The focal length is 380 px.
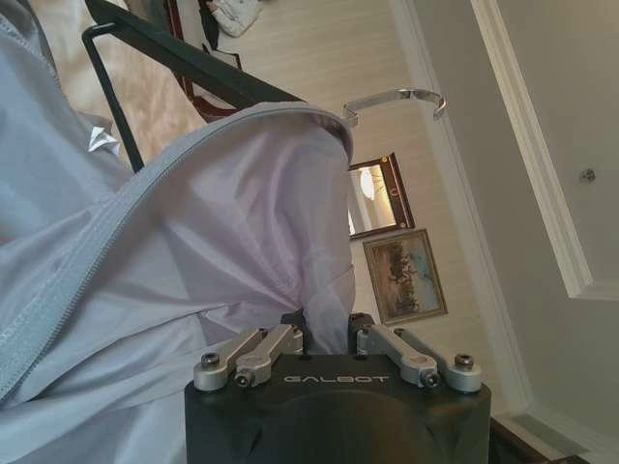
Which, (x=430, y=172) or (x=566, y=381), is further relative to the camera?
(x=430, y=172)

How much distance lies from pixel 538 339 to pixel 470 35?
2.55 metres

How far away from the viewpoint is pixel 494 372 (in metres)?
3.43

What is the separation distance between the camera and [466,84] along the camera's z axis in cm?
324.5

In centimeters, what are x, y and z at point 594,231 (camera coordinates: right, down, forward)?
(183.0, -2.1, 236.1)

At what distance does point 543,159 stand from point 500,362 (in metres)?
1.90

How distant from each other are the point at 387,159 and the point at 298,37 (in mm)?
1624

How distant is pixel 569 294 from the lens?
2.54m

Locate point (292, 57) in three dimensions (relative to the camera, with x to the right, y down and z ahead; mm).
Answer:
(-126, -1851, 3923)

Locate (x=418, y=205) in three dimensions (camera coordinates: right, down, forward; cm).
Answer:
(110.3, -28.6, 367.1)

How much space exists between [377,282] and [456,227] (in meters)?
0.93

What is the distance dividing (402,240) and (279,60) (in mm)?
2247

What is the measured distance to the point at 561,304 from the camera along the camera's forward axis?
2.69 metres

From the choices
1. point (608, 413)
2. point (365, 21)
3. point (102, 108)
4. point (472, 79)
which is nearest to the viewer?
point (102, 108)

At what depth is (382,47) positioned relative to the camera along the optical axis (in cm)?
392.2

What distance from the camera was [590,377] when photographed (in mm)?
2568

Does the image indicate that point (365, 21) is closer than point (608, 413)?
No

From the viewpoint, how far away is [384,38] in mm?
3937

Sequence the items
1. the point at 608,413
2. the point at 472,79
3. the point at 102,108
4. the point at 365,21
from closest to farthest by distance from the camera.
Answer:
the point at 102,108
the point at 608,413
the point at 472,79
the point at 365,21

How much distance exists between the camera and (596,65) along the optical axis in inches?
81.98

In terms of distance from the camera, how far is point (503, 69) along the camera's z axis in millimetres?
2775

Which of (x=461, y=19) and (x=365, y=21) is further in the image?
(x=365, y=21)

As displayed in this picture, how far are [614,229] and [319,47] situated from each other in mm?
3082
